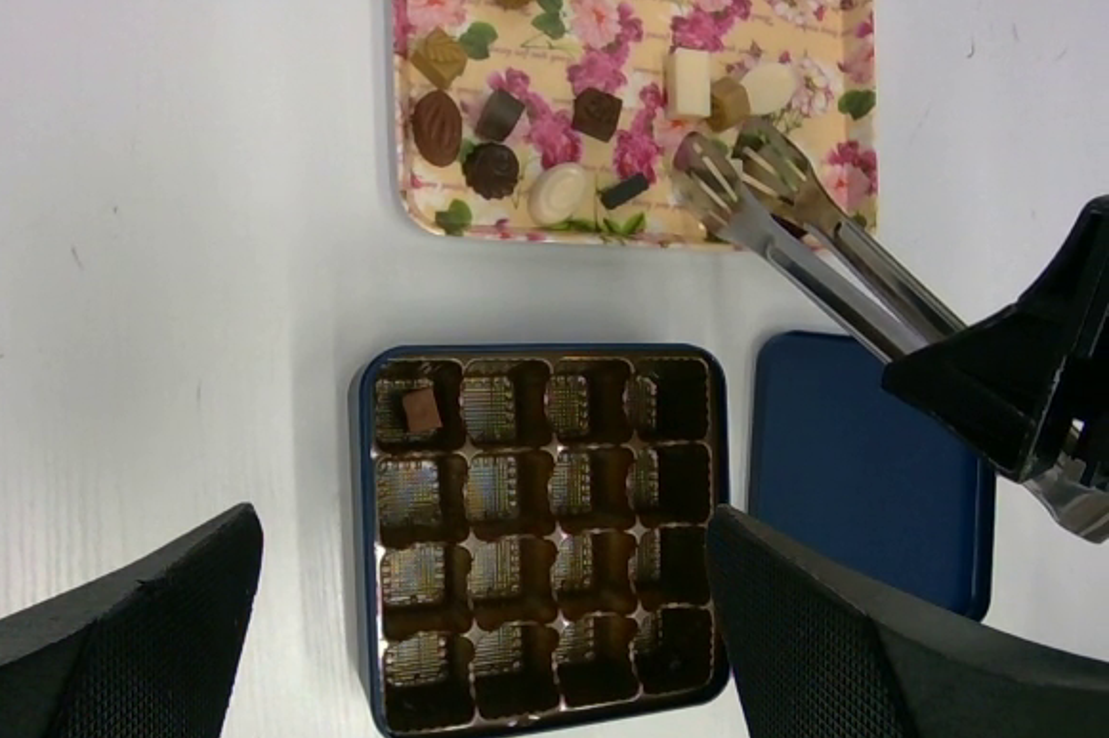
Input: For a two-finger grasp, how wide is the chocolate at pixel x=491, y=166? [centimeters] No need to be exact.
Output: 3 centimeters
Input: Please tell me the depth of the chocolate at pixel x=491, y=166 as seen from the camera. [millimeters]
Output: 384 millimeters
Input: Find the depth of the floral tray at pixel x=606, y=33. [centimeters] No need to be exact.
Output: 42 centimeters
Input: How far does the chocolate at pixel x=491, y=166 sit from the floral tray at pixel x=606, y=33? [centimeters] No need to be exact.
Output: 11 centimeters
